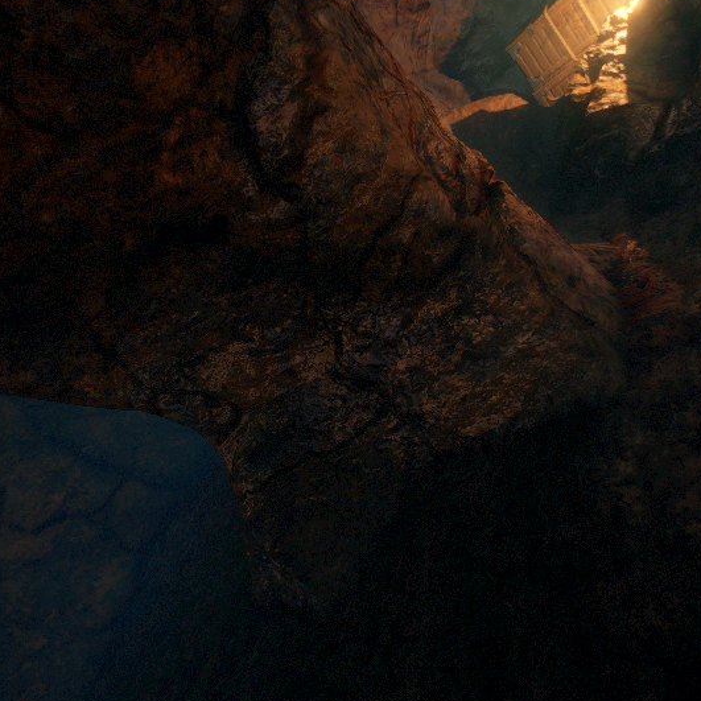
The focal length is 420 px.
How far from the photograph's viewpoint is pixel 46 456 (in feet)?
26.9

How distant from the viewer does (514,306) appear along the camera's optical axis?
3.05 metres

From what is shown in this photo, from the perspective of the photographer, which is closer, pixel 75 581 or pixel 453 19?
pixel 75 581

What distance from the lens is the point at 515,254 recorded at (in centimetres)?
311

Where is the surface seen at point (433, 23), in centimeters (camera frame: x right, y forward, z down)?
(164, 809, -644)

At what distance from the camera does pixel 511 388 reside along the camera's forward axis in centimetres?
312

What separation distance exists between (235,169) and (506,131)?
19.1ft

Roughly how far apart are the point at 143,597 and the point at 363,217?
23.7 ft

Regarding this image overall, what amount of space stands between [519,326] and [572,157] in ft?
11.6

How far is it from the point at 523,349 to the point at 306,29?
8.09 feet

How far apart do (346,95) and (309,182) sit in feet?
1.72

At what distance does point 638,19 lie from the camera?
5.15 m

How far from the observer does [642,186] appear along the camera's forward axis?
4.54 metres

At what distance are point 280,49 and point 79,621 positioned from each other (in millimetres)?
8321

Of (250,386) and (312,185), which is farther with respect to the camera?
(250,386)

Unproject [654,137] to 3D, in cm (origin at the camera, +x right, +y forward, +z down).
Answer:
(346, 468, -242)

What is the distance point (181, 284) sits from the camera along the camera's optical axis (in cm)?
331

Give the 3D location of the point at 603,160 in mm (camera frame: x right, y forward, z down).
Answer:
(3174, 5164, -2386)

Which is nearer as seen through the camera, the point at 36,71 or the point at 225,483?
the point at 36,71

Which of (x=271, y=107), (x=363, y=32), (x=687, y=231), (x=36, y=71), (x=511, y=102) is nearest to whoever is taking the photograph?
(x=36, y=71)

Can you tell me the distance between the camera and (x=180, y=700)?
4217 mm

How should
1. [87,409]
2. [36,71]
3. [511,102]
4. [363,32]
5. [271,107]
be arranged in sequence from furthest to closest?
[87,409]
[511,102]
[363,32]
[271,107]
[36,71]

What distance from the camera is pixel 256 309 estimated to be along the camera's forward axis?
3.54m
